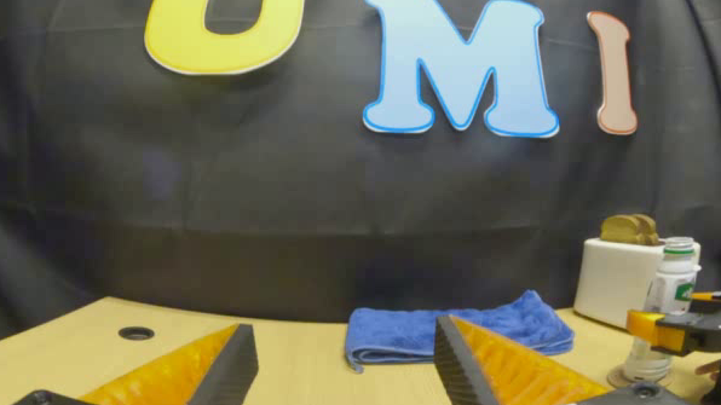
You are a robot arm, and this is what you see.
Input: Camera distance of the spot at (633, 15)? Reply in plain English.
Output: Estimated at 694 mm.
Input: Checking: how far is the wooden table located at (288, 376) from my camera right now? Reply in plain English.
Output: 453 mm.
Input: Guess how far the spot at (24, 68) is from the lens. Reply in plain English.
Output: The camera is 523 mm from the spot at (24, 68).
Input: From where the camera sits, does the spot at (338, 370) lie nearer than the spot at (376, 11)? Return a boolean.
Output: True
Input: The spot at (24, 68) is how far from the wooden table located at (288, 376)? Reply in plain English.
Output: Best guess: 822 mm.
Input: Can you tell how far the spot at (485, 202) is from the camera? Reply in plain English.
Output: Looks like 647 mm.
